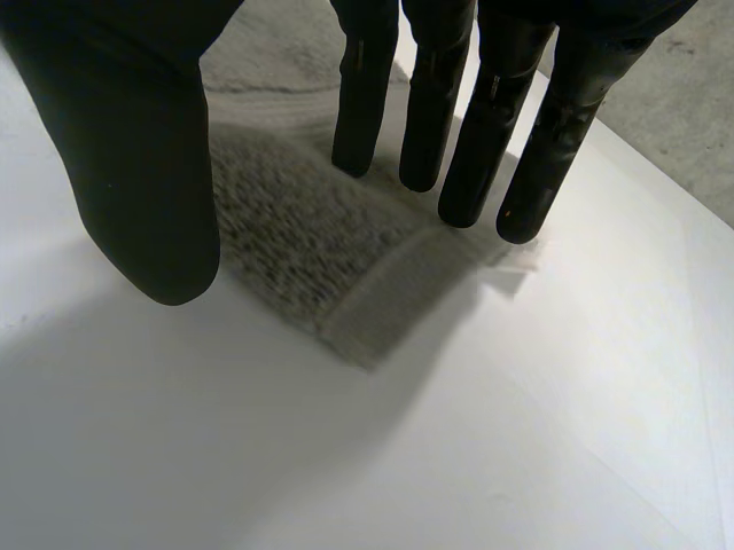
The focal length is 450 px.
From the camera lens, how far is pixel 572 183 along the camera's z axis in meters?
0.41

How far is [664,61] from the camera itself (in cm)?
53.4

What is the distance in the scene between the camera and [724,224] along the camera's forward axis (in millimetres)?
555

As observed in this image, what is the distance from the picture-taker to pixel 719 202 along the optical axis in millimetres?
569

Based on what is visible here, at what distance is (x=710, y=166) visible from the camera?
557 millimetres

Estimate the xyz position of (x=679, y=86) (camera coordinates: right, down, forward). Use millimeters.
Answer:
(380, -222, 537)

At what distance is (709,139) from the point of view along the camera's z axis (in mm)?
545

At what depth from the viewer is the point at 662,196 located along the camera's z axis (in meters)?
0.51

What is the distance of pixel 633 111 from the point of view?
0.57m

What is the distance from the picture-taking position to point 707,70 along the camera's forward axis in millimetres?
518
